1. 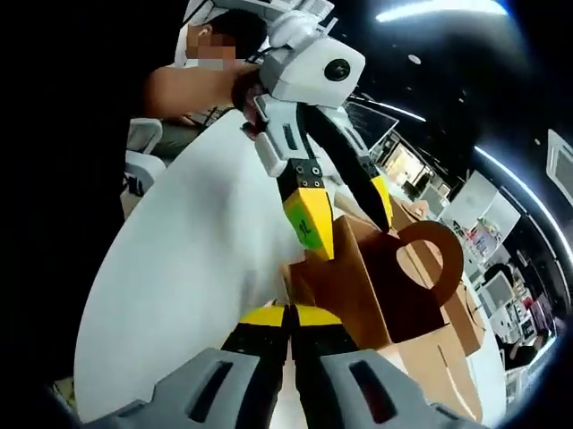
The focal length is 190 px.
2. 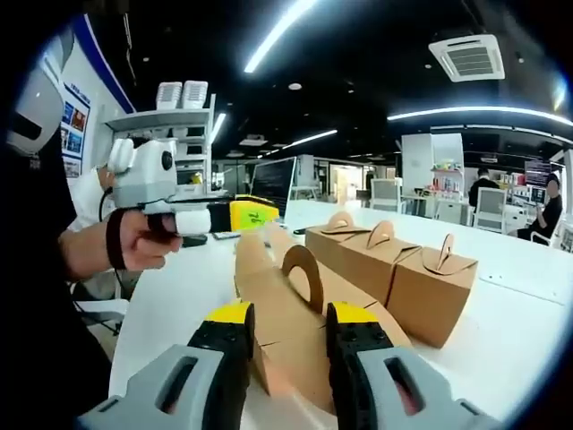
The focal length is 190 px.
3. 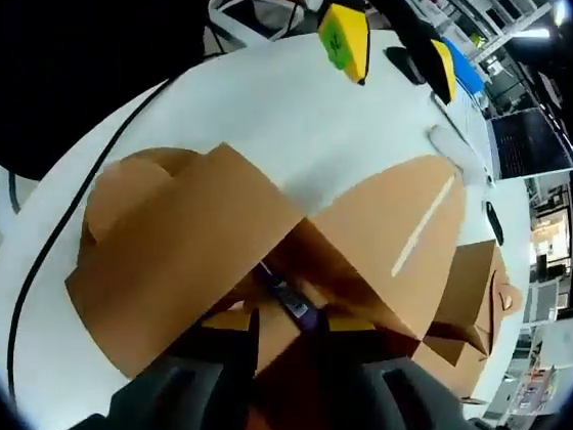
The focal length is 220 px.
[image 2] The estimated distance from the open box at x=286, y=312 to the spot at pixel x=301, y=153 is 5.58 m.
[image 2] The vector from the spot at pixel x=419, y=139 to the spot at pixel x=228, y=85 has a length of 4.56 m.
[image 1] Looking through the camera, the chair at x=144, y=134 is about 0.47 m away.
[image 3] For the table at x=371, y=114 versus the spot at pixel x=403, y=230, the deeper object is the table at x=371, y=114.
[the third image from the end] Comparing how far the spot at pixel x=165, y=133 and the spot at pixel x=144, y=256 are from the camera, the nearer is the spot at pixel x=144, y=256.
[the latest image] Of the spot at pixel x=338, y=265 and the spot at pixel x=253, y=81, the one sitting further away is the spot at pixel x=253, y=81.
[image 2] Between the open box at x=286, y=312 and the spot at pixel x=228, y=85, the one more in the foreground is the open box at x=286, y=312.
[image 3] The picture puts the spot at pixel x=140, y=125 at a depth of 0.14 m.
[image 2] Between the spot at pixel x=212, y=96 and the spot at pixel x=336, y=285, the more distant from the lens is the spot at pixel x=212, y=96.
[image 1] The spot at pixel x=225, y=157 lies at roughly 0.29 m from the camera.
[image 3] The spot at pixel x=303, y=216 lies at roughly 0.08 m from the camera.
